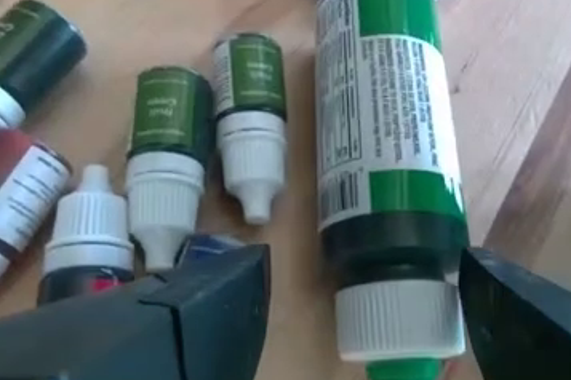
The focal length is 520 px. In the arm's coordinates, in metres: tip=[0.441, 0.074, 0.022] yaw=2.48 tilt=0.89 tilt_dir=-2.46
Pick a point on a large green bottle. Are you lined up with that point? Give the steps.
Large green bottle: pixel (389, 163)
Going straight down, the gripper lands at: (374, 264)
Offset right in the image ≈ 0.001 m
Offset up in the image ≈ 0.021 m
Image right, in the arm's axes = (cos(yaw), sin(yaw)) = (cos(2.48), sin(2.48)) = (-0.789, 0.614)
Image up, in the arm's axes = (-sin(yaw), cos(yaw)) = (-0.614, -0.789)
Move = offset right · image right + offset up · image up = 0.001 · (-0.789, 0.614) + 0.021 · (-0.614, -0.789) = (-0.014, -0.016) m
Target = tip + move = (0.441, 0.074) + (-0.014, -0.016) = (0.427, 0.058) m
Length of the move = √((-0.014)² + (-0.016)²) = 0.021 m
Lined up (within 0.02 m)? 0.021 ≥ 0.02, so no
